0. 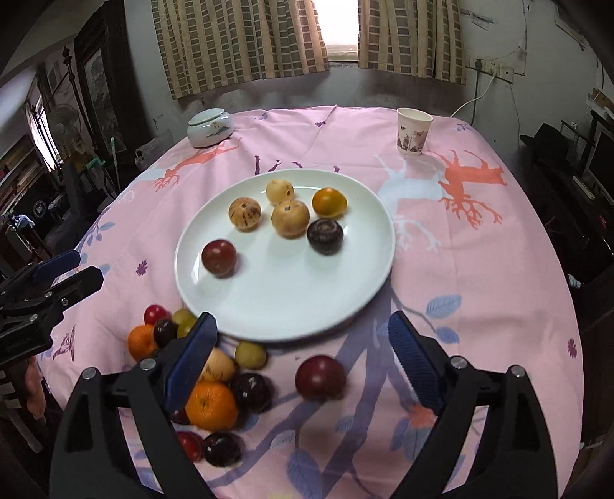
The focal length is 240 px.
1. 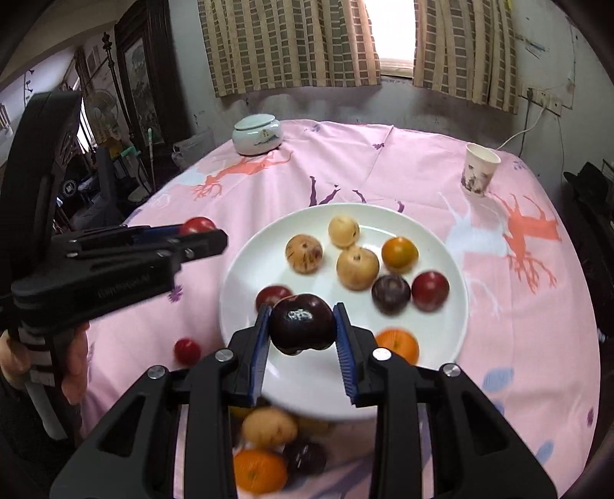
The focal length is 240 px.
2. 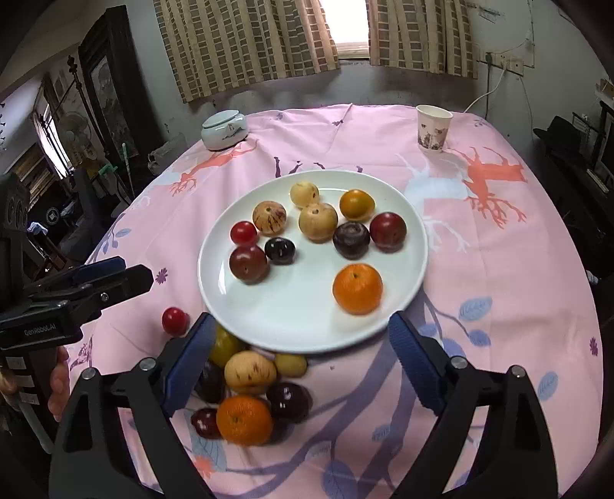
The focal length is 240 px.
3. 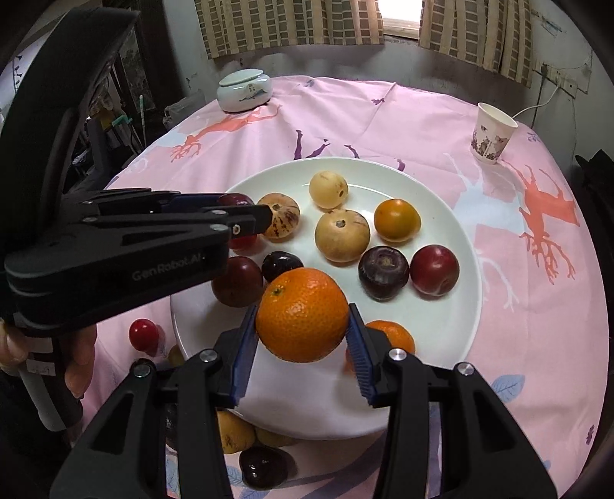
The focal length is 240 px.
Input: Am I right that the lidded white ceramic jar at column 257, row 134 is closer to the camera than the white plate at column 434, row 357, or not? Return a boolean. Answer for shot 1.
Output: False
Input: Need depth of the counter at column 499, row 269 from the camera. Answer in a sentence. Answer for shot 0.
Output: The z-distance from the camera to the counter at column 499, row 269 is 21.1 cm.
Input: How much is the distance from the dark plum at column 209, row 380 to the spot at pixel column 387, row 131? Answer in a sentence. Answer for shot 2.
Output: The real-world distance between the dark plum at column 209, row 380 and the spot at pixel column 387, row 131 is approximately 54.7 cm.
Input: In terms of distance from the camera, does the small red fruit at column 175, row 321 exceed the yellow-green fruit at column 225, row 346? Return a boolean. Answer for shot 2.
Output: True
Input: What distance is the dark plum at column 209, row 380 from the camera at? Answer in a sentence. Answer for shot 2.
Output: The distance between the lens and the dark plum at column 209, row 380 is 16.6 cm.
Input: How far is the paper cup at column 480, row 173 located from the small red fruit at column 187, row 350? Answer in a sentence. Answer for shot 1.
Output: distance from the paper cup at column 480, row 173 to the small red fruit at column 187, row 350 is roughly 49.0 cm
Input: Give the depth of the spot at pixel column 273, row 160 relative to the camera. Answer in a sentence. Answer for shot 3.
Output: The distance between the lens and the spot at pixel column 273, row 160 is 31.6 cm.
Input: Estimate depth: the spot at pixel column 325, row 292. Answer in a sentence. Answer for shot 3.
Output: Looking through the camera, the spot at pixel column 325, row 292 is about 10.7 cm away.
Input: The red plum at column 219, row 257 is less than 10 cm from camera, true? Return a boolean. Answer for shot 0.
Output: False
